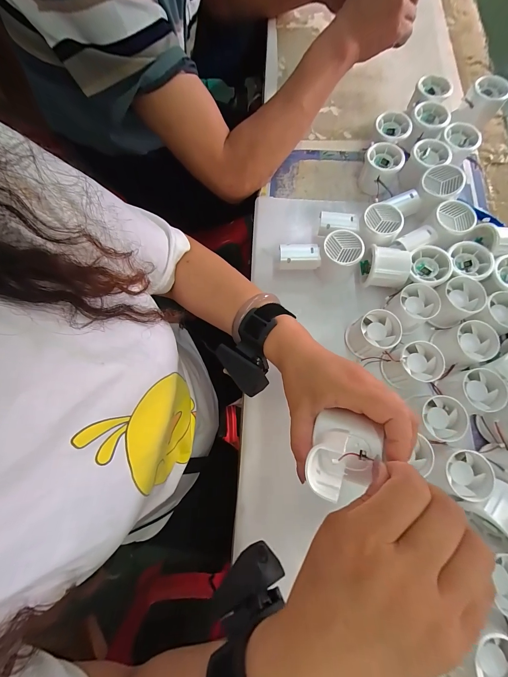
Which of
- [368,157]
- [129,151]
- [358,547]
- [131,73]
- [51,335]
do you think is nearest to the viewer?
[358,547]

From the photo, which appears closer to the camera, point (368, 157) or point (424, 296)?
point (424, 296)

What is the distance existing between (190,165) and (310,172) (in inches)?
7.90

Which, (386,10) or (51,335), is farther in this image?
(386,10)

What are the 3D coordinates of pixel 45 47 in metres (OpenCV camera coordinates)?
(-0.266, -0.372, 0.347)

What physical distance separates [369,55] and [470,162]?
229 mm

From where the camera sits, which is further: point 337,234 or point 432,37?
point 432,37

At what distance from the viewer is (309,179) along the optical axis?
0.460 metres

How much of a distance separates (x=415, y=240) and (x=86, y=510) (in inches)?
18.85

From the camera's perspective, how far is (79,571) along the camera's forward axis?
197mm

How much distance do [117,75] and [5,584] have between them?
487 mm

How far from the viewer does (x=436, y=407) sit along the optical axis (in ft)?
1.059

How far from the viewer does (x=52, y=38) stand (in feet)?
1.073

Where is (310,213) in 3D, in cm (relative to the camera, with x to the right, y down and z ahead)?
(9.2, -20.3, 44.1)

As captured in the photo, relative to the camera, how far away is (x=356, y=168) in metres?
0.458

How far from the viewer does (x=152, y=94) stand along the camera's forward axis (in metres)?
0.329

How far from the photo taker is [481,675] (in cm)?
24.6

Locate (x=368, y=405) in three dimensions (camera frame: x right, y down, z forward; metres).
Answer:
(0.087, 0.051, 0.207)

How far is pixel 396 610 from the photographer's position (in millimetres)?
133

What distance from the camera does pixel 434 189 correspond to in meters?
0.400

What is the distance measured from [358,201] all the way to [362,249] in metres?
0.142

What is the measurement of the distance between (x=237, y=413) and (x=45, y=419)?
0.837m

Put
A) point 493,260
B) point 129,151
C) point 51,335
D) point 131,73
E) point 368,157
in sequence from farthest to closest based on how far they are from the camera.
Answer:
point 129,151 → point 368,157 → point 493,260 → point 131,73 → point 51,335
